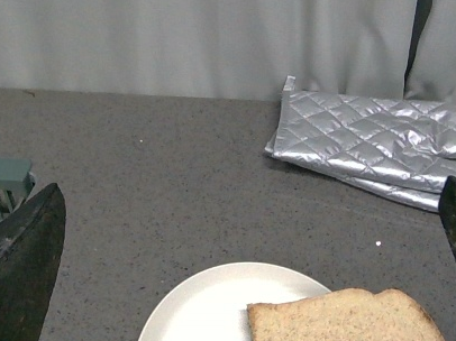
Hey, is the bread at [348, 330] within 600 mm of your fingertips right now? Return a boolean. True
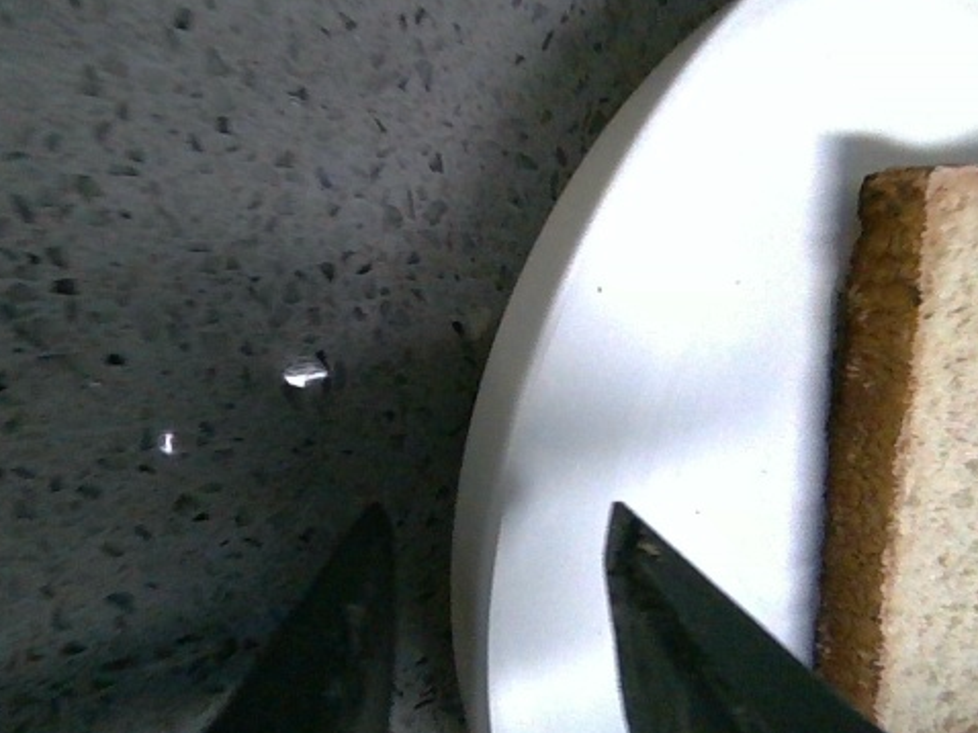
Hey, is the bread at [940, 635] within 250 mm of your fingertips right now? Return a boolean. True
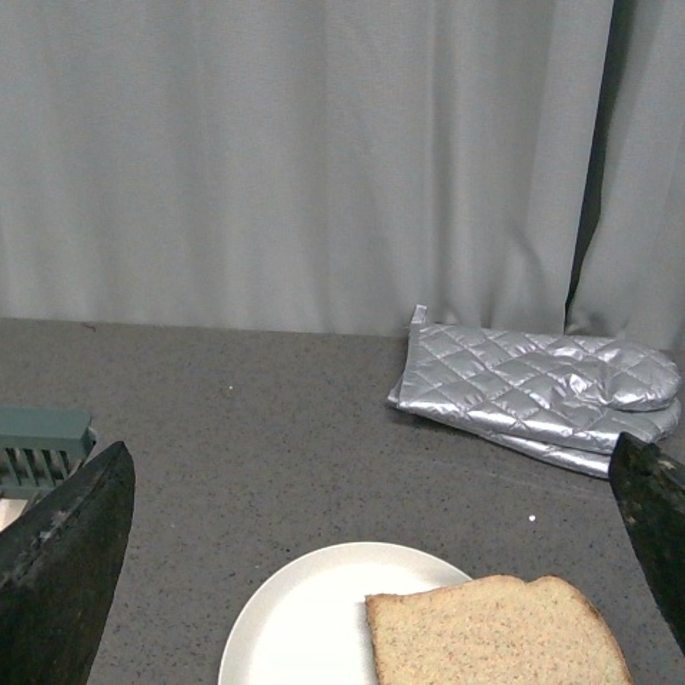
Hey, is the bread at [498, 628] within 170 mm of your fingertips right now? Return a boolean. False
